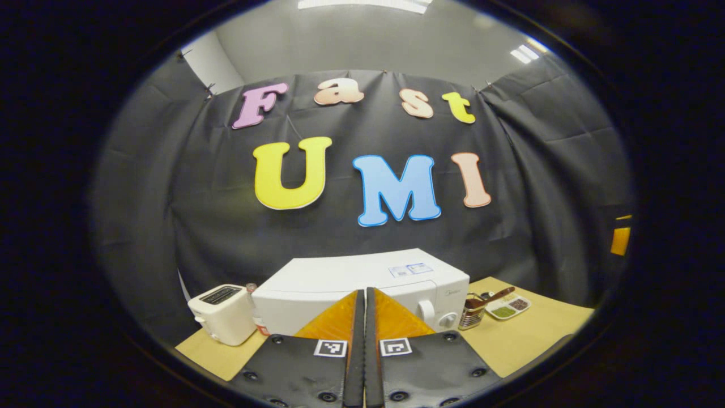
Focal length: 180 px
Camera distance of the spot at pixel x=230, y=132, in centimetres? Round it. 68 centimetres
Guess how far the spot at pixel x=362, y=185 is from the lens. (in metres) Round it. 0.72 metres
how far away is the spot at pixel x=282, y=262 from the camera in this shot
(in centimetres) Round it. 63 centimetres
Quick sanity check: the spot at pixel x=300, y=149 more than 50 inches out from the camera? Nope
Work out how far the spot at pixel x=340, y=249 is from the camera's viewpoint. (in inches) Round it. 27 inches
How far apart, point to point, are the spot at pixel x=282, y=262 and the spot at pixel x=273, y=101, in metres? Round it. 0.93 metres
